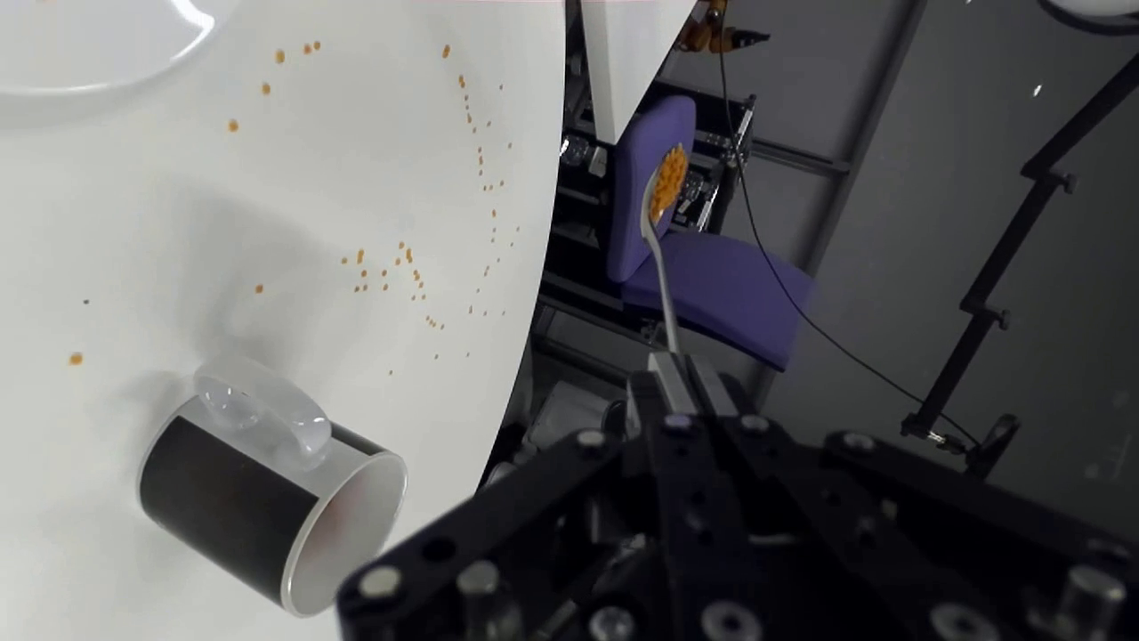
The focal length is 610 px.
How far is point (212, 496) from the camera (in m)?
0.287
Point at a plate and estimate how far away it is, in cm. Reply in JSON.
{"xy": [81, 45], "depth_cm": 20.4}
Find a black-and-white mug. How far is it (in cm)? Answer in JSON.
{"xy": [267, 486], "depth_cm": 28.2}
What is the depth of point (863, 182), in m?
2.893
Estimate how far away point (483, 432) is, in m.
0.730
